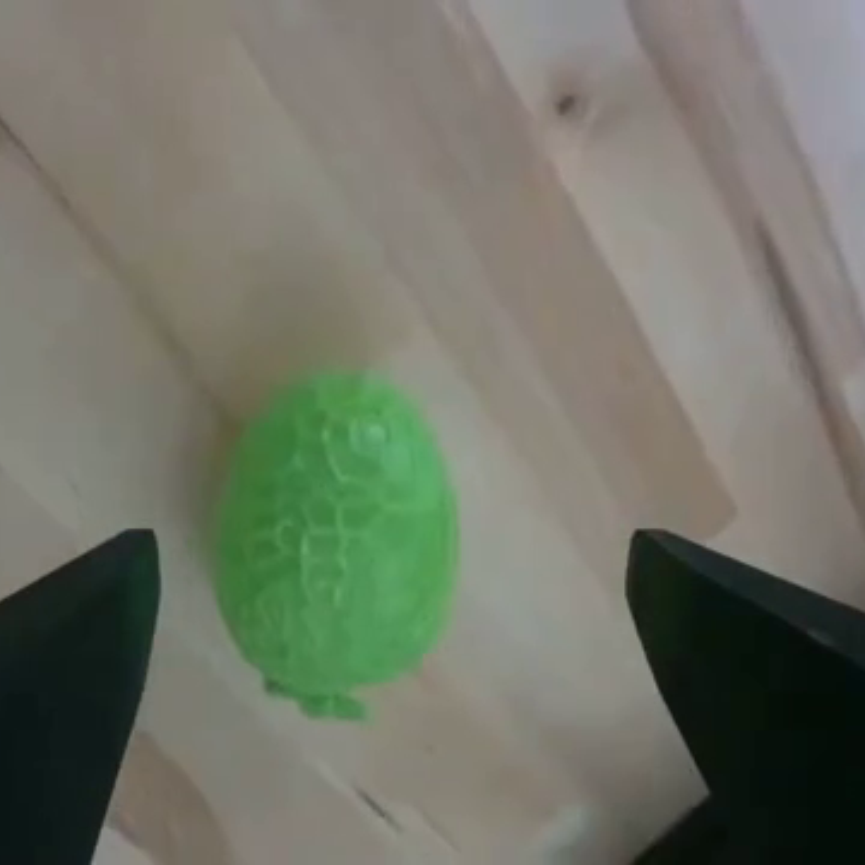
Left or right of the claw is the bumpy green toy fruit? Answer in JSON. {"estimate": "left"}
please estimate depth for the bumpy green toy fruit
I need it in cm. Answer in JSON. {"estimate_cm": 14.1}
